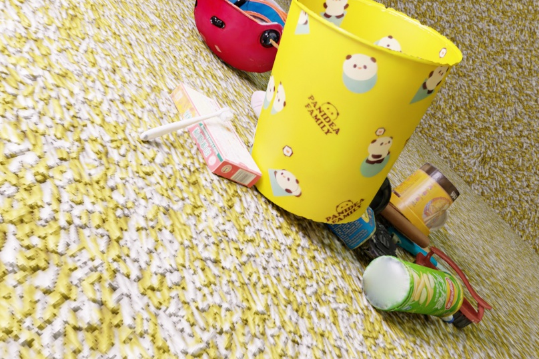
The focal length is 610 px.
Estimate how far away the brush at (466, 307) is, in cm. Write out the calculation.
Opposite edges: (419, 253), (476, 323)
Real size across the view ≈ 15.2 cm
Size in pixels = sqrt((476 - 419)^2 + (323 - 253)^2) = 90 px
Distance from the camera = focal length * real size / size in pixels = 610 * 15.2 / 90 = 103.0 cm
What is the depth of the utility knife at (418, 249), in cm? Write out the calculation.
Opposite edges: (388, 230), (448, 271)
Real size across the view ≈ 14.1 cm
Size in pixels = sqrt((448 - 388)^2 + (271 - 230)^2) = 73 px
Distance from the camera = focal length * real size / size in pixels = 610 * 14.1 / 73 = 117.8 cm
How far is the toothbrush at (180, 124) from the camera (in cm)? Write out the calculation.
Opposite edges: (139, 136), (232, 112)
Real size across the view ≈ 11.5 cm
Size in pixels = sqrt((232 - 139)^2 + (136 - 112)^2) = 96 px
Distance from the camera = focal length * real size / size in pixels = 610 * 11.5 / 96 = 73.1 cm
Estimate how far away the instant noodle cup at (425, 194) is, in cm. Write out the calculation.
Opposite edges: (405, 179), (446, 220)
Real size across the view ≈ 11.8 cm
Size in pixels = sqrt((446 - 405)^2 + (220 - 179)^2) = 58 px
Distance from the camera = focal length * real size / size in pixels = 610 * 11.8 / 58 = 124.1 cm
